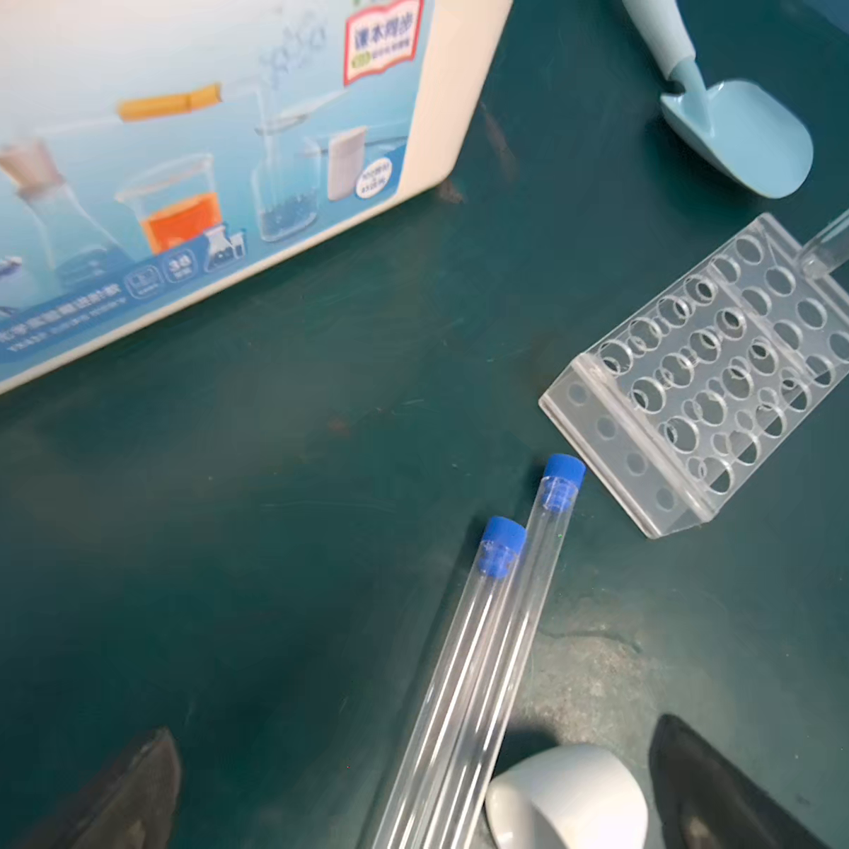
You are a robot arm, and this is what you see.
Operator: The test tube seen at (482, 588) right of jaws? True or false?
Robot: True
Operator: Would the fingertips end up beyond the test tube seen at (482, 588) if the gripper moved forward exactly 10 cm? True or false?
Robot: True
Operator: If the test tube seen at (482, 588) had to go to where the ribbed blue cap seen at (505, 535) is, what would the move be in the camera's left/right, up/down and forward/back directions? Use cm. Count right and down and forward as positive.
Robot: [1, -2, 0]
